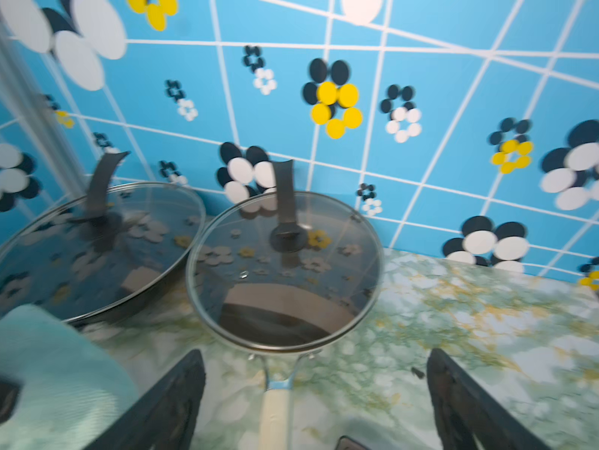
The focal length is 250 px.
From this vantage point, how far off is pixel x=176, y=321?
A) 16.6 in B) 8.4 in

A

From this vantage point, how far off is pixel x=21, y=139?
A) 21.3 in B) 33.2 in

A

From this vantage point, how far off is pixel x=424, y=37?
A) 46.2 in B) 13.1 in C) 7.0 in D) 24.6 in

B

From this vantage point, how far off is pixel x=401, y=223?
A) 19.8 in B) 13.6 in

A

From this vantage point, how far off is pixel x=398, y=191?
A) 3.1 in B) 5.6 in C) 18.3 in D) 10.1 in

C

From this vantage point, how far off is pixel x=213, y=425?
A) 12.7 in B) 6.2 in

A

